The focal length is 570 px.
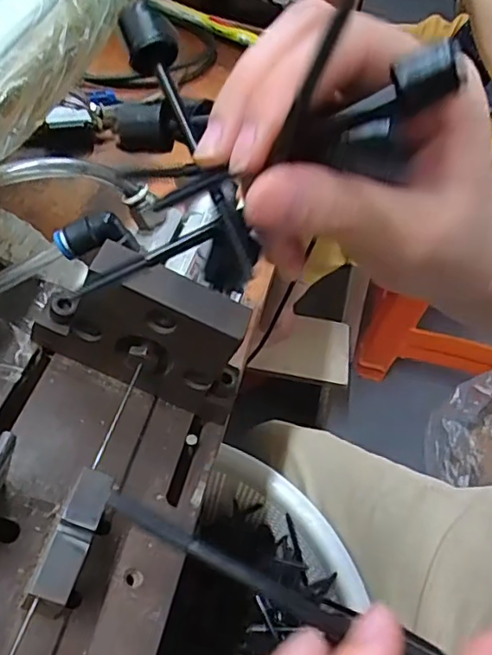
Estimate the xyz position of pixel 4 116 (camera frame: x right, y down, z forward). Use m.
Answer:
(-0.108, -0.094, 0.256)

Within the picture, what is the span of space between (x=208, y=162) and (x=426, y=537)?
0.37 metres

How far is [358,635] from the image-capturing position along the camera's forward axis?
0.399 feet

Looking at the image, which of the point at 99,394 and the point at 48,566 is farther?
the point at 99,394

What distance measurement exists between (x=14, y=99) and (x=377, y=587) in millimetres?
399

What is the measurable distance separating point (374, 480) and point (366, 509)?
29 millimetres

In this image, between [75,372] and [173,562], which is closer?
[173,562]

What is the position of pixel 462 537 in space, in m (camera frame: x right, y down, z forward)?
(0.158, 0.154, 0.416)

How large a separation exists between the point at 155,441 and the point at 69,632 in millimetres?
89

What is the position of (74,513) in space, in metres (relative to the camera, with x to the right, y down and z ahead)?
(-0.065, 0.071, 0.215)

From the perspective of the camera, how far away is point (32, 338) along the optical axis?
0.917ft

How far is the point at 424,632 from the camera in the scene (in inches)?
15.49

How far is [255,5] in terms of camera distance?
0.74m

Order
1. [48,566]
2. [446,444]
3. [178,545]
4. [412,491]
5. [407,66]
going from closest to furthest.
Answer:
[407,66] < [48,566] < [178,545] < [412,491] < [446,444]

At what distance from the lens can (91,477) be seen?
0.739 ft

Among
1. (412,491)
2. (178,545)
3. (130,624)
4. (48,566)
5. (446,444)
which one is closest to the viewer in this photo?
(48,566)

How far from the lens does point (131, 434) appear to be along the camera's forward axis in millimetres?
273

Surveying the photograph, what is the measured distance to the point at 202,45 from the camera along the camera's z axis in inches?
25.17

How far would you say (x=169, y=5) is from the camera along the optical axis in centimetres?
63.8

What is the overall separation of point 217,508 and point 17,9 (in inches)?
16.27

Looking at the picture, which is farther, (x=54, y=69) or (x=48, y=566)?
(x=54, y=69)

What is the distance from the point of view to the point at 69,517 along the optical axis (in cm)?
21.4

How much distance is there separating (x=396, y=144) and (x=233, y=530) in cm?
43.3
